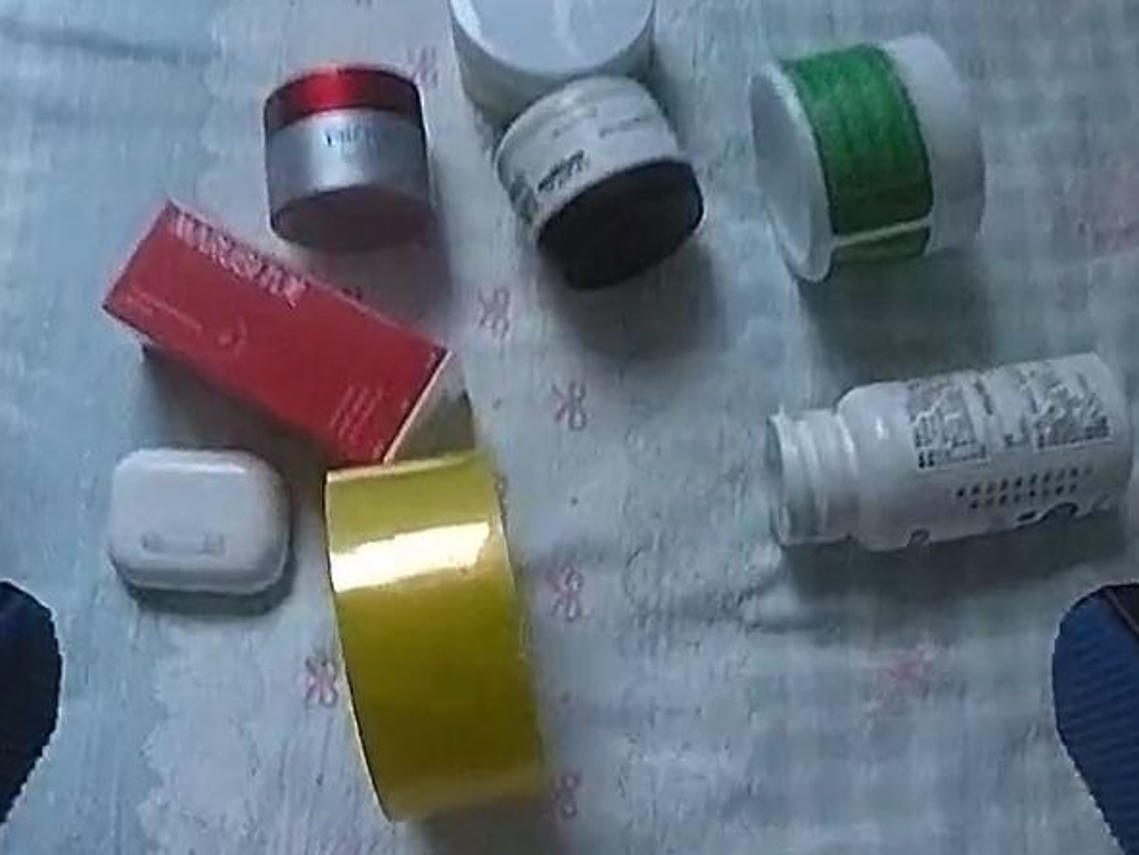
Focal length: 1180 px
Prompt: To move the view from the yellow tape roll over to the white jar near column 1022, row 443, should the frame pan right or left?
1: left
2: right
Response: 2

Prompt: To carry the yellow tape roll over to the white jar, should the arm head toward the left side of the frame?
1: yes
2: no
Response: 2

Prompt: Ignoring the half of the frame that the red box near column 277, row 340 is missing from, which half remains to look at, right or left?
1: right
2: left
Response: 2

